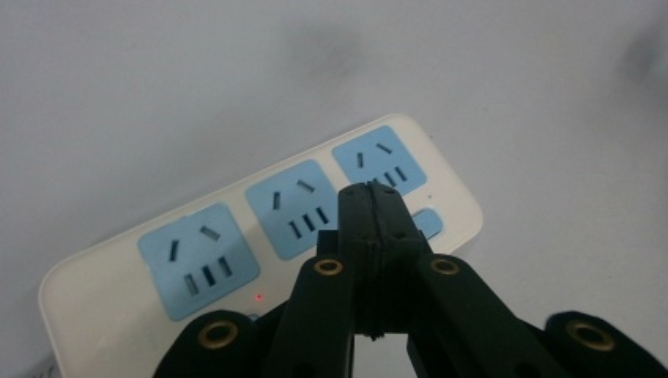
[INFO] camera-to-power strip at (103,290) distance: 5 in
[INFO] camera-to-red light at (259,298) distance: 5 in
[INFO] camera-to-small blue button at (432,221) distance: 6 in
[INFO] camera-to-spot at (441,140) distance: 8 in
